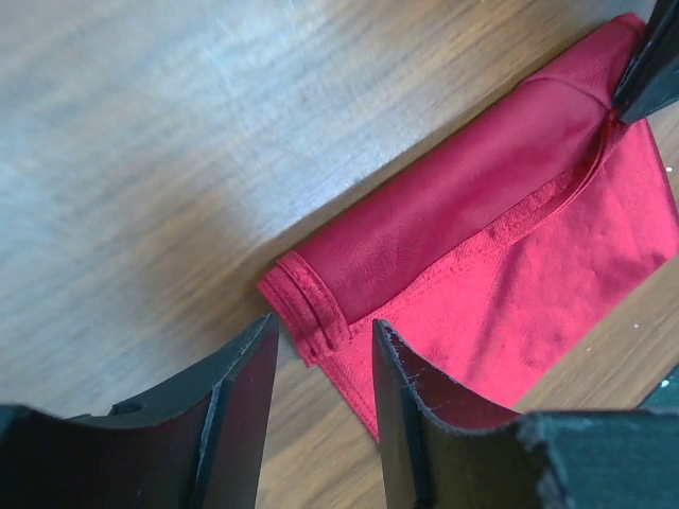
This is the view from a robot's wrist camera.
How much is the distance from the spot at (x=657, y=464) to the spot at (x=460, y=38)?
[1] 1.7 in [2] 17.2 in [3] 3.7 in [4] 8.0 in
4
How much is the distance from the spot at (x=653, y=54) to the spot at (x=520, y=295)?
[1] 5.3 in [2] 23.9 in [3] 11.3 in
1
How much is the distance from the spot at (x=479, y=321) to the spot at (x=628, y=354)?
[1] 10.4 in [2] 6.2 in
2
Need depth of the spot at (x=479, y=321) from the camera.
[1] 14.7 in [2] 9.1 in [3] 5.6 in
2
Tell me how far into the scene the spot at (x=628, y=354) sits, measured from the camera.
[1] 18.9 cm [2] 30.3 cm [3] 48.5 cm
2
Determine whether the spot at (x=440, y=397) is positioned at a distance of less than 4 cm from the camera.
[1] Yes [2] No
2
